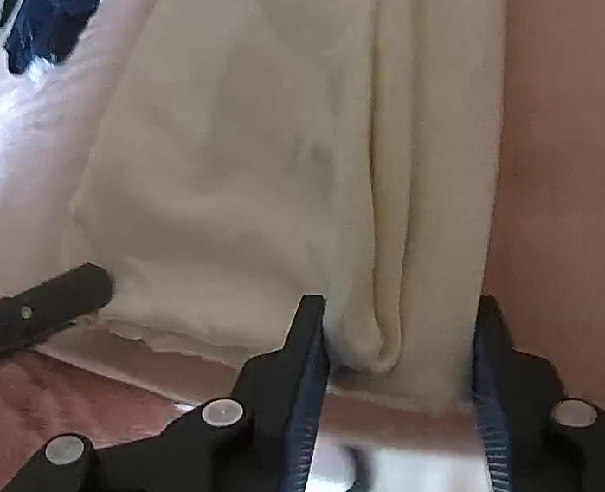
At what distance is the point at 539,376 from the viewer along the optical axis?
8.9 cm

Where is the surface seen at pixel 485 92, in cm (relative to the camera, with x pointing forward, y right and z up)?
(12.7, 4.7, 3.9)

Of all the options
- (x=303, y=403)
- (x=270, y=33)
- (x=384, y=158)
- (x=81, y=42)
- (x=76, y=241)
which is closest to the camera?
(x=303, y=403)

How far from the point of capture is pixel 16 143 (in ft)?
1.683

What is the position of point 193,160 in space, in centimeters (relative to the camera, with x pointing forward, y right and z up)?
(19.0, -4.0, 3.0)

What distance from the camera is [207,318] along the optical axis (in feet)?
0.560

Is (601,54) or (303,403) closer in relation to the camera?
(303,403)

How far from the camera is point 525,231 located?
13.9 cm

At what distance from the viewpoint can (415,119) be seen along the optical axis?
0.127m

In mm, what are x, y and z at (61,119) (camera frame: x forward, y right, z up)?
(431, -217, 102)

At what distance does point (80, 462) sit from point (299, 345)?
0.158ft

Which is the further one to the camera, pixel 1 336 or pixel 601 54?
pixel 1 336

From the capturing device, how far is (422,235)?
12.1 centimetres

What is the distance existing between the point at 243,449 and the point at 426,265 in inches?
2.34

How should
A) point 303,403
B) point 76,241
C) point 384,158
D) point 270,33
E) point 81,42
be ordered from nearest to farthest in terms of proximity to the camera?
point 303,403, point 384,158, point 270,33, point 76,241, point 81,42

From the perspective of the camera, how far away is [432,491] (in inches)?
23.95

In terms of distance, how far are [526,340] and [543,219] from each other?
0.112ft

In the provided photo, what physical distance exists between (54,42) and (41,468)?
0.531 meters

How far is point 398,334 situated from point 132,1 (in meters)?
0.424

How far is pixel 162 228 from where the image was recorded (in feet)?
0.636

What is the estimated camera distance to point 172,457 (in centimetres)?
8.0

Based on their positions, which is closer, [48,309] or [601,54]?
[601,54]

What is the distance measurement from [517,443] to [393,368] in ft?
0.141
